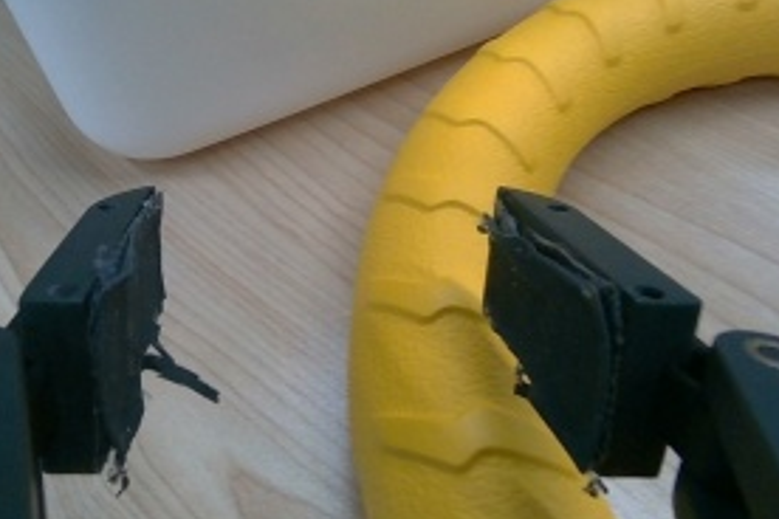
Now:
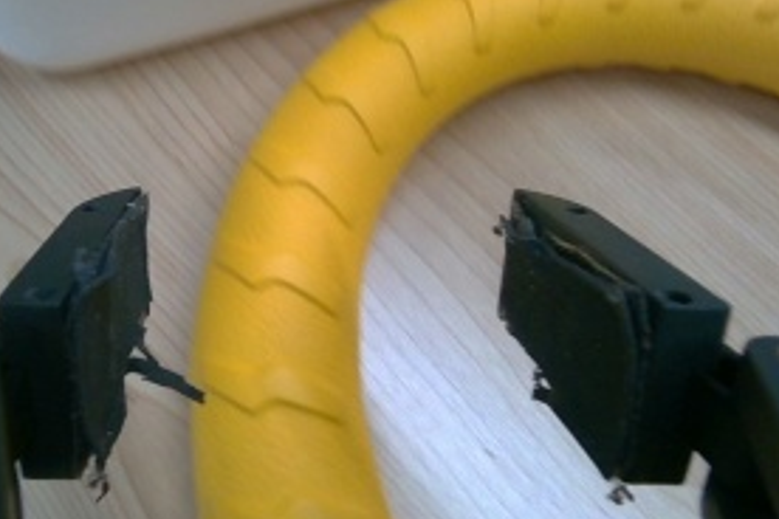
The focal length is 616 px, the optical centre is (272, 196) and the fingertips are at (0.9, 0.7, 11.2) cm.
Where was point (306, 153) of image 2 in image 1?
[450, 177]
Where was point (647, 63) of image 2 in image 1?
out of view
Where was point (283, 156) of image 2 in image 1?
[426, 182]
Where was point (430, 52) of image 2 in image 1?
[558, 66]
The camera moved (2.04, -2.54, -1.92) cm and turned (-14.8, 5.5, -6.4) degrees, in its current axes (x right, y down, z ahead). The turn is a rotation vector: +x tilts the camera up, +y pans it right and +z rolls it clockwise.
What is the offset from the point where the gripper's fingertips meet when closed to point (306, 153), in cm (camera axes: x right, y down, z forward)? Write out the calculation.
Same point in image 1: (450, 177)
Lens distortion: small
With the camera's turn undone = (450, 177) rotated by (14.8, -5.5, 6.4) degrees = (403, 33)
Shift in y = 33 − 153 = -120 px
Pixels from centre = 33 − 196 = -163 px
Depth = (focal length × move down − pixels from centre × move ahead) ÷ shift = (616 × (-2.54) − (-163) × (-1.92)) ÷ (-120) = (-1564.64 − 312.96) ÷ (-120) = -1877.6 ÷ (-120) = 15.6 cm
Right of the camera = (x − centre x) × depth ÷ focal length = (306 − 272) × 15.6 ÷ 616 = 0.9 cm
Down from the camera = (y − centre y) × depth ÷ focal length = (153 − 196) × 15.6 ÷ 616 = -1.1 cm
From the fingertips = (right, down, depth) − fingertips = (0.9, -1.1, 15.6) − (0.9, 0.7, 11.2) = (0.0, -1.8, 4.4) cm
Between the fingers? no
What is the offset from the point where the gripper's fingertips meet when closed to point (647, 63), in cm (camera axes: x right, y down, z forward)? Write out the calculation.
Same point in image 1: out of view, so can't triangulate
Estimated depth ≈ 20.5 cm
Right of the camera = (x − centre x) × depth ÷ focal length = (647 − 272) × 20.5 ÷ 616 = 12.5 cm
Down from the camera = (y − centre y) × depth ÷ focal length = (63 − 196) × 20.5 ÷ 616 = -4.4 cm
From the fingertips = (right, down, depth) − fingertips = (12.5, -4.4, 20.5) − (0.9, 0.7, 11.2) = (11.6, -5.1, 9.3) cm
Between the fingers? no
